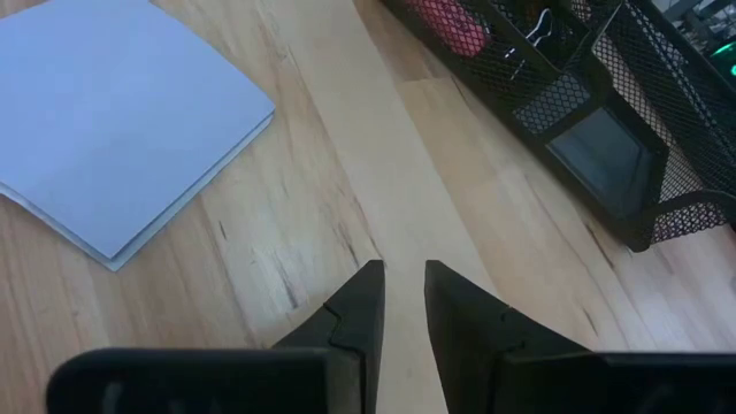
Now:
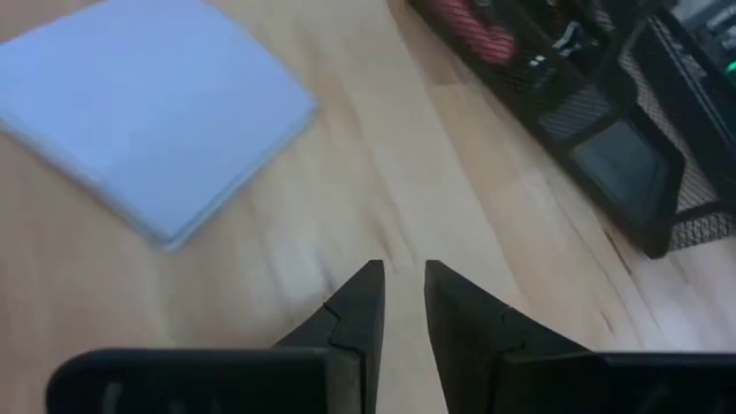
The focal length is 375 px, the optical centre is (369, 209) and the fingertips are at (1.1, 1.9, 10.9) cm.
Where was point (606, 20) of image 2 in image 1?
[581, 7]
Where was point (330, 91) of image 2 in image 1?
[292, 93]
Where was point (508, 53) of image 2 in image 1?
[480, 45]
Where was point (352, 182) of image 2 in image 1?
[315, 186]
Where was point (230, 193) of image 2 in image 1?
[183, 205]
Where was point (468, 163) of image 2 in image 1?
[441, 161]
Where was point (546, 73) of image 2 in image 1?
[519, 64]
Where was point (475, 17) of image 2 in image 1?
[446, 10]
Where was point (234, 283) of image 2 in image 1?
[186, 299]
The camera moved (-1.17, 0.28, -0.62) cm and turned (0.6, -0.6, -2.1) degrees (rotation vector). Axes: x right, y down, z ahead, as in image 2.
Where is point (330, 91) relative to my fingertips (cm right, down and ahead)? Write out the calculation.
Match in image 1: (292, 93)
Lens distortion: small
Corrected for the turn = (292, 93) rotated by (-0.6, 0.6, 2.1) degrees = (301, 95)
Disparity in x = 301 - 330 = -29 px
Pixels from centre = 301 - 369 = -68 px
Depth = (focal length * move right - pixels from centre * move ahead) / disparity = (375 * (-1.17) - (-68) * (-0.62)) / (-29) = (-438.75 - 42.16) / (-29) = -480.91 / (-29) = 16.6 cm
Right of the camera = (x - centre x) * depth / focal length = (330 - 369) * 16.6 / 375 = -1.7 cm
Down from the camera = (y - centre y) * depth / focal length = (91 - 209) * 16.6 / 375 = -5.2 cm
From the fingertips = (right, down, depth) - fingertips = (-1.7, -5.2, 16.6) - (1.1, 1.9, 10.9) = (-2.8, -7.1, 5.7) cm
Would closing now pinch that exact spot? no
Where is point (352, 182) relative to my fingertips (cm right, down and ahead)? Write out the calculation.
Match in image 1: (315, 186)
Lens distortion: small
Corrected for the turn = (315, 186) rotated by (-0.6, 0.6, 2.1) degrees = (320, 188)
Disparity in x = 320 - 352 = -32 px
Pixels from centre = 320 - 369 = -49 px
Depth = (focal length * move right - pixels from centre * move ahead) / disparity = (375 * (-1.17) - (-49) * (-0.62)) / (-32) = (-438.75 - 30.38) / (-32) = -469.13 / (-32) = 14.7 cm
Right of the camera = (x - centre x) * depth / focal length = (352 - 369) * 14.7 / 375 = -0.7 cm
Down from the camera = (y - centre y) * depth / focal length = (182 - 209) * 14.7 / 375 = -1.1 cm
From the fingertips = (right, down, depth) - fingertips = (-0.7, -1.1, 14.7) - (1.1, 1.9, 10.9) = (-1.8, -3.0, 3.8) cm
Would closing now pinch that exact spot? no
